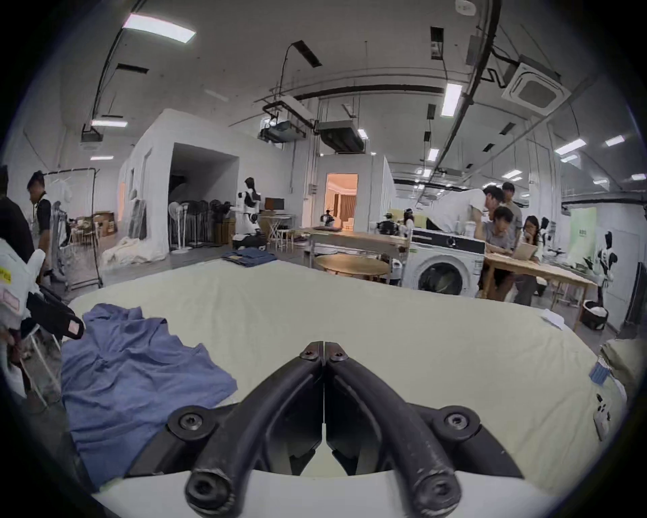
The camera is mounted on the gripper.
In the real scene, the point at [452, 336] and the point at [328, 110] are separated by 730 cm, point to point.
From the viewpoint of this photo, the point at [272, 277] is 85 cm away.
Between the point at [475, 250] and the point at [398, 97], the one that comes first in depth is the point at [475, 250].
